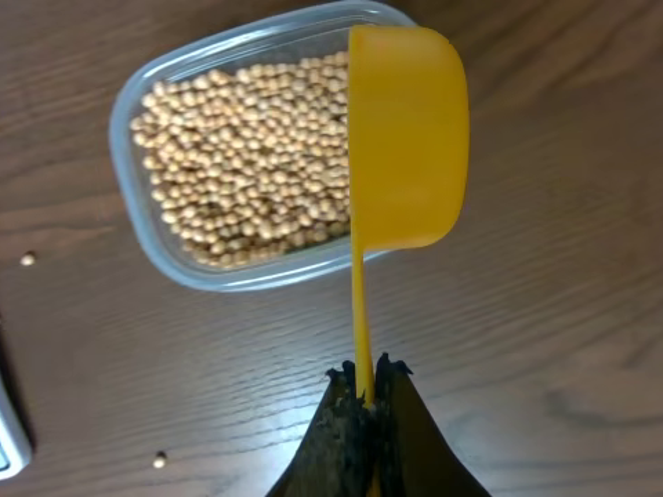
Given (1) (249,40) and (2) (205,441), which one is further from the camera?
(2) (205,441)

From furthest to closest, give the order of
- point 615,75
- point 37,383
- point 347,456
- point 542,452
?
point 37,383 → point 542,452 → point 615,75 → point 347,456

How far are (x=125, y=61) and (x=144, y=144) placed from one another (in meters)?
0.102

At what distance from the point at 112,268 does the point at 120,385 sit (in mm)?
79

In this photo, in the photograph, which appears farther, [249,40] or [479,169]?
[479,169]

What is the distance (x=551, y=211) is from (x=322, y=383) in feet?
0.595

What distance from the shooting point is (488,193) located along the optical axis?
0.894ft

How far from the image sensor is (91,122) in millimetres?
292

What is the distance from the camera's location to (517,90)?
0.872 ft

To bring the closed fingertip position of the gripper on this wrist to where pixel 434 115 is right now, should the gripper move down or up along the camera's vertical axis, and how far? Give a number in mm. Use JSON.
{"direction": "up", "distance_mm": 66}

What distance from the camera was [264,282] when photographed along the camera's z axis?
21.7 centimetres

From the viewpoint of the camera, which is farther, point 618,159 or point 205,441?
point 205,441

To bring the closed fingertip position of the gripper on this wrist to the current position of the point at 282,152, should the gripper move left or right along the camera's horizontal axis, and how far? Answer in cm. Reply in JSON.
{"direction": "left", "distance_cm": 3.1}

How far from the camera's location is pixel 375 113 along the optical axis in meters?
0.103

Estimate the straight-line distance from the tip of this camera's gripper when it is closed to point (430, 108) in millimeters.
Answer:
71

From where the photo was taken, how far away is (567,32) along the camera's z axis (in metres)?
0.260

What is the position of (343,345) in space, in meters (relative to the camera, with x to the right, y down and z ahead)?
(0.008, 0.063, 0.289)

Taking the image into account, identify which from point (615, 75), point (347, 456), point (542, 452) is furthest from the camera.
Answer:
point (542, 452)

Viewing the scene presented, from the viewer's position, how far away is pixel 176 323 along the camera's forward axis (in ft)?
0.980

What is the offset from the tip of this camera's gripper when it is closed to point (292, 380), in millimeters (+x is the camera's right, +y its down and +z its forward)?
(-30, 52, 200)

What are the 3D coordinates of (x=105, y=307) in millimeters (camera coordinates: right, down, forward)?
(-148, 39, 302)

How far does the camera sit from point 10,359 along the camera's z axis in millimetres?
311

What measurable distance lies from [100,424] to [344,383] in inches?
11.36

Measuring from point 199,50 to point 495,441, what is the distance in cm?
28.4

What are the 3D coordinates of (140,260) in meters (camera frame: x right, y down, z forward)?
(-0.123, 0.008, 0.297)

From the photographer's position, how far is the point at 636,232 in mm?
266

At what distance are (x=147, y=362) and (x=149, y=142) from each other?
0.154 metres
